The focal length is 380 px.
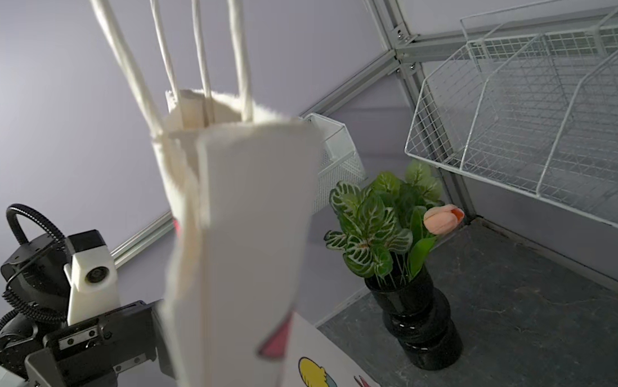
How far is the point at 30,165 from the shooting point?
0.628 meters

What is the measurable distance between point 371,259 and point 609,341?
13.15 inches

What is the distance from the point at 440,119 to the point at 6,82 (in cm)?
81.8

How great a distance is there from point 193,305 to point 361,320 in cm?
80.8

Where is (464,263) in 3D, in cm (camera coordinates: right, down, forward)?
(29.3, 13.3, 83.2)

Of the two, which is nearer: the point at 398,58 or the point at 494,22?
the point at 494,22

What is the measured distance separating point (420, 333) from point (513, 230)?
0.331m

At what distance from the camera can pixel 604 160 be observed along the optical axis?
59.0 centimetres

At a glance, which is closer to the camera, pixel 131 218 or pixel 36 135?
pixel 36 135

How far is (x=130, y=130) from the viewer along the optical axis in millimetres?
680

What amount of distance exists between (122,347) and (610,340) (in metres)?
0.644

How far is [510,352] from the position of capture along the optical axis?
64.8cm

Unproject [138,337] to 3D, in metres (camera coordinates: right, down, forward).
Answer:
(-0.160, 0.126, 0.322)

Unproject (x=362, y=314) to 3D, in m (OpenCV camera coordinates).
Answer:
(0.105, 0.242, 0.836)

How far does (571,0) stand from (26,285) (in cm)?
62.0

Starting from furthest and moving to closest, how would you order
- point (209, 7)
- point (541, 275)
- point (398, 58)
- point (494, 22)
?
point (398, 58) → point (541, 275) → point (209, 7) → point (494, 22)

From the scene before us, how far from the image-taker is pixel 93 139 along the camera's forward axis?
659mm

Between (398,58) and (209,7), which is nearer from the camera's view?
(209,7)

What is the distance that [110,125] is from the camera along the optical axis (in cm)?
66.4

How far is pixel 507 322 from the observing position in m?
0.692

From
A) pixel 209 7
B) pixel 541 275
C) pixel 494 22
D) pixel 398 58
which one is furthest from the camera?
pixel 398 58

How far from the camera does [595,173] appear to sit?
24.45 inches

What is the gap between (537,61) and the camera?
56.5 cm
